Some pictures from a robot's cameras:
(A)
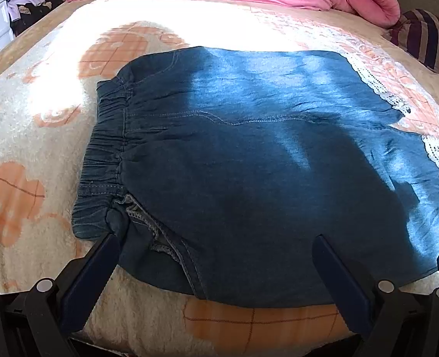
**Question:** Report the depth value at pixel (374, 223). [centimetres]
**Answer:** 19.3 centimeters

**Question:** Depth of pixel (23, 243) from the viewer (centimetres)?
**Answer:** 15.2 centimeters

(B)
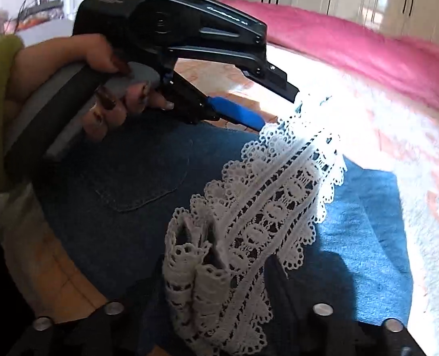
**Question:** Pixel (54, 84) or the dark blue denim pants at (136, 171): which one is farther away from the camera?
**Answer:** the dark blue denim pants at (136, 171)

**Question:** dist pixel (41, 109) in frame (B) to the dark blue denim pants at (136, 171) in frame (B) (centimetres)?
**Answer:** 9.1 centimeters

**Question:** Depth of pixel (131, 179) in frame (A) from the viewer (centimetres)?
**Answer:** 17.2 centimeters

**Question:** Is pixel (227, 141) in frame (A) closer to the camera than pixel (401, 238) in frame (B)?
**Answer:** no

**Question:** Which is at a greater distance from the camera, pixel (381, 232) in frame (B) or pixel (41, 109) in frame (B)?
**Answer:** pixel (381, 232) in frame (B)

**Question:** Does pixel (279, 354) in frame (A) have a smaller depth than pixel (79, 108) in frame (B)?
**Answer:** no

